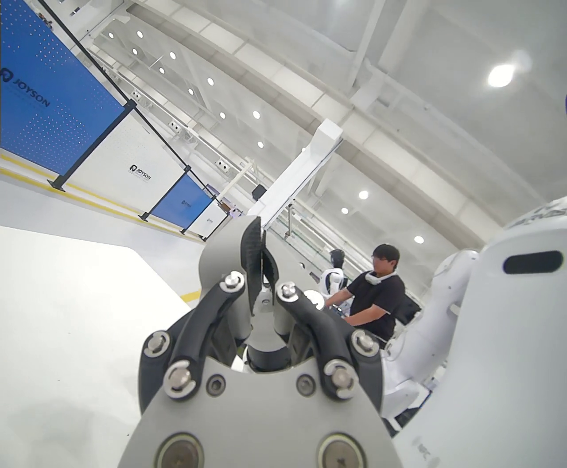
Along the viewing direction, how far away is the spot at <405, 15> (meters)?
1.918 meters
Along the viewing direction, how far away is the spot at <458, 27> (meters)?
1.715 meters
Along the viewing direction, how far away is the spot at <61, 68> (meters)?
1.395 meters
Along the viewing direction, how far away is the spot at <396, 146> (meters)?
3.278 meters
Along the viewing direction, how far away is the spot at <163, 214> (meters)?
3.802 meters
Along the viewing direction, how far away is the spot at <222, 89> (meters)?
4.879 meters
